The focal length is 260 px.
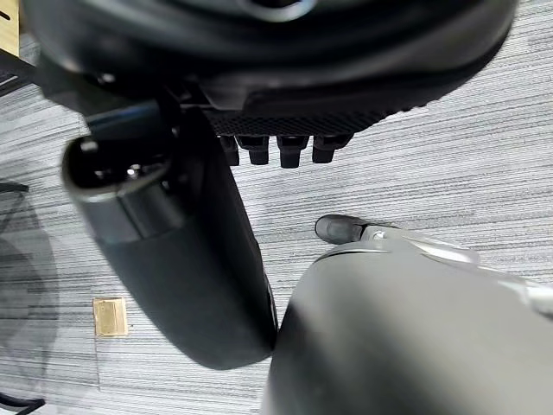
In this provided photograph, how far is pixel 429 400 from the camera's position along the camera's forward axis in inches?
2.94

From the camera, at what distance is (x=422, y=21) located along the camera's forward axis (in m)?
0.045

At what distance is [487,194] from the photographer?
53.2 centimetres

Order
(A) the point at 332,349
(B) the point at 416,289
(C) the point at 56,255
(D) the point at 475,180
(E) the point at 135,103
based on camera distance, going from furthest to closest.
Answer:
1. (C) the point at 56,255
2. (D) the point at 475,180
3. (B) the point at 416,289
4. (A) the point at 332,349
5. (E) the point at 135,103

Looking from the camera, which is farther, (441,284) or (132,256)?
(441,284)

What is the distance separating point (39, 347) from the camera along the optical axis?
32.17 inches

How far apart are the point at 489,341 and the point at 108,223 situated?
12.8 centimetres

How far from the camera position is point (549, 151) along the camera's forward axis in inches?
19.83

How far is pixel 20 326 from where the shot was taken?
2.779ft

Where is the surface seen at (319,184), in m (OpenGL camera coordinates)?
(0.103, 0.072, -0.613)

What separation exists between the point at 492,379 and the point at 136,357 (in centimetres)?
85.1

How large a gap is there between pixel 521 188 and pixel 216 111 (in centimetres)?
67.7

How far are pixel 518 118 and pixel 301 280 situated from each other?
2.159ft

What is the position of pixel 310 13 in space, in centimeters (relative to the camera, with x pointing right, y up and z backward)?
(0.6, 3.4, -4.4)

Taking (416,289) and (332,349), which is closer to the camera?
(332,349)

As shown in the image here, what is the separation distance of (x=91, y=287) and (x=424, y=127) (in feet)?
3.194

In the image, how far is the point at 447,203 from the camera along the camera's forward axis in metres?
0.550

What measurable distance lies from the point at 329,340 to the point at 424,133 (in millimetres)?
605

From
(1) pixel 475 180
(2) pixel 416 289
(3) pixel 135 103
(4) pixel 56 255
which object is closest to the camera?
(3) pixel 135 103

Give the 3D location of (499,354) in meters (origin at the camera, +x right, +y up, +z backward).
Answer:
(0.078, -0.049, -0.091)

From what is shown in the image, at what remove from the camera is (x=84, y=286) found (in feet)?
2.548

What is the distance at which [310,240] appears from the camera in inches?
24.14

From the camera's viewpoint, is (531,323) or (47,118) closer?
(531,323)
